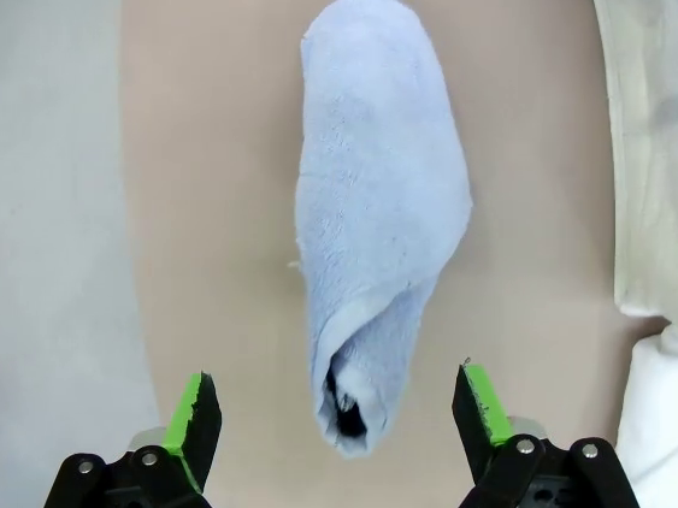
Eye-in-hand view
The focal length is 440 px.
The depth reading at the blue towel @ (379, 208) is 16.1 cm.
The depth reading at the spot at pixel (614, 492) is 7.3 cm.
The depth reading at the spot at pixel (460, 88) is 27.9 cm.
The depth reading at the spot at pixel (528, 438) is 9.7 cm.
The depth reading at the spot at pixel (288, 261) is 32.1 cm.
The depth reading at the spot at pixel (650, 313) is 27.7 cm.
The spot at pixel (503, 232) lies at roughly 29.3 cm from the camera.
